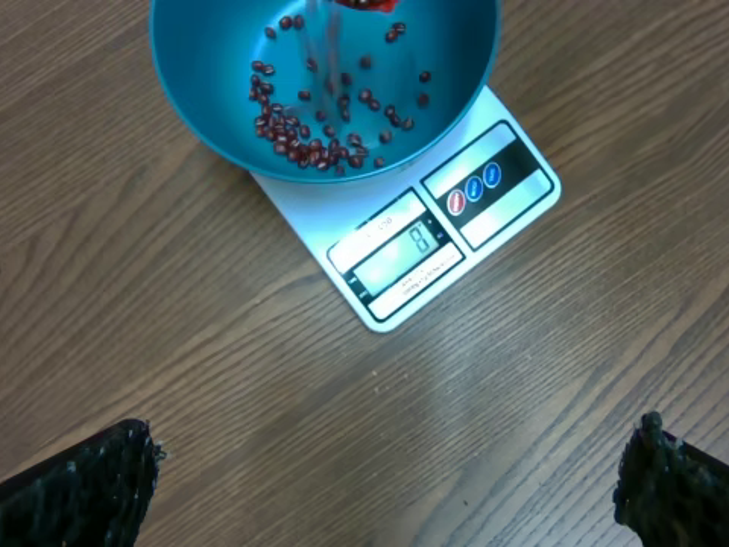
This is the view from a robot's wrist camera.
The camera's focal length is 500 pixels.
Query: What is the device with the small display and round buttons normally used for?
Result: It is normally used for weighing items such as food ingredients.
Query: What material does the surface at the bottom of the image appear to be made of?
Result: The surface appears to be made of wood or a wood-grain laminate.
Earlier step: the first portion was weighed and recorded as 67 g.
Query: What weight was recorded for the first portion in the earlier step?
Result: The recorded weight of the first portion was 67 g.
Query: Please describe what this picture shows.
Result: The picture shows small dark red beans in a blue bowl resting on a white digital scale, on a brown wood-grain surface with two black gripper fingers visible at the lower edges.
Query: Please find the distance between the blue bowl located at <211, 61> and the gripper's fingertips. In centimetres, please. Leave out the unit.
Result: 25.8
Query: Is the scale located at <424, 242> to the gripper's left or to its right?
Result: right
